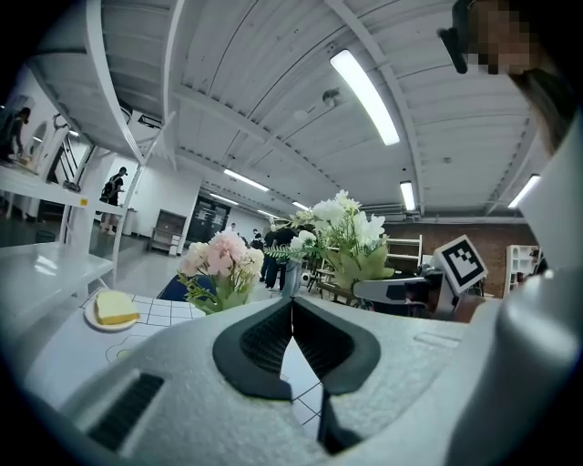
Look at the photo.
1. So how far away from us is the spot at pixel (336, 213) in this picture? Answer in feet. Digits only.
0.8
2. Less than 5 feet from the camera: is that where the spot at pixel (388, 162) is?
no
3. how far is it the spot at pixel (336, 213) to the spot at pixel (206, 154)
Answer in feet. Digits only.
13.2
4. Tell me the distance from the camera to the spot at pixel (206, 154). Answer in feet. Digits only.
9.7
